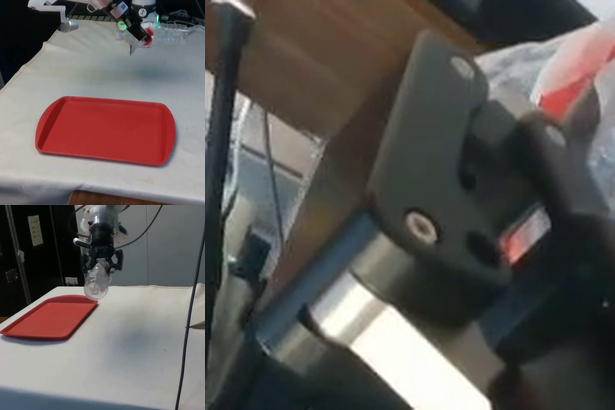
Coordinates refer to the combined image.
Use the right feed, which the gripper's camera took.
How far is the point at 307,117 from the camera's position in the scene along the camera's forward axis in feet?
3.739

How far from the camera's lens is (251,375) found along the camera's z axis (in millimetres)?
998

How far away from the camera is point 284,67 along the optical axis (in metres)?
1.039

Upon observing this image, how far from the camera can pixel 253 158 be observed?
142.7cm

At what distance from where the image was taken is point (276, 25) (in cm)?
96.2
